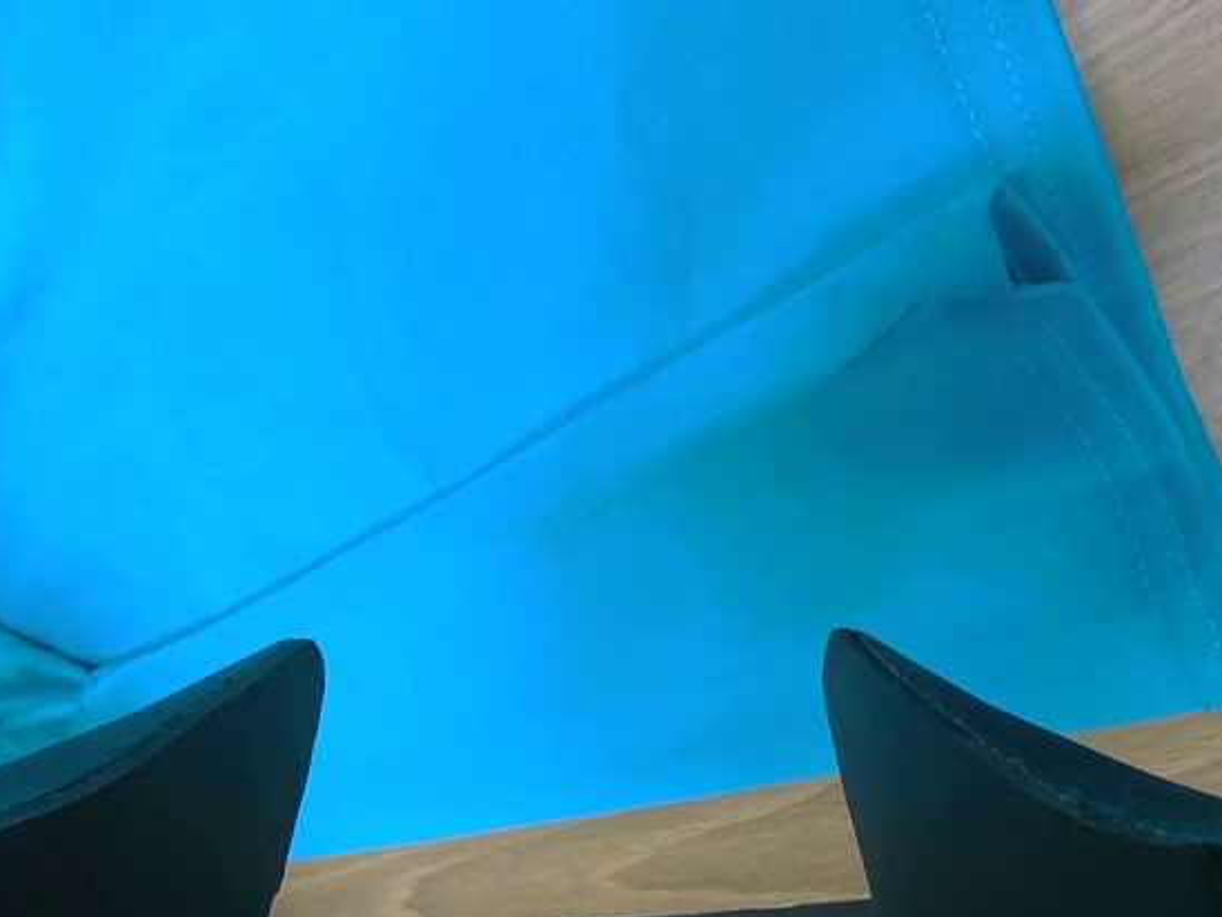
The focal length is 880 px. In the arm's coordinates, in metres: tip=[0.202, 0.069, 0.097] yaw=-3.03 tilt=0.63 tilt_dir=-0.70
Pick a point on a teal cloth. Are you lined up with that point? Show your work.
Teal cloth: at (548, 357)
Where the gripper would land, going straight down: (716, 508)
Gap right in the image ≈ -0.042 m
Gap up in the image ≈ 0.033 m
Image right, in the arm's axes = (cos(yaw), sin(yaw)) = (cos(-3.03), sin(-3.03)) = (-0.994, -0.111)
Image up, in the arm's axes = (-sin(yaw), cos(yaw)) = (0.111, -0.994)
Move = gap right · image right + gap up · image up = -0.042 · (-0.994, -0.111) + 0.033 · (0.111, -0.994) = (0.045, -0.028) m
Target = tip + move = (0.202, 0.069) + (0.045, -0.028) = (0.247, 0.041) m
Distance to move = √(0.045² + (-0.028)²) = 0.053 m
Lined up (within 0.02 m)? 0.053 ≥ 0.02, so no
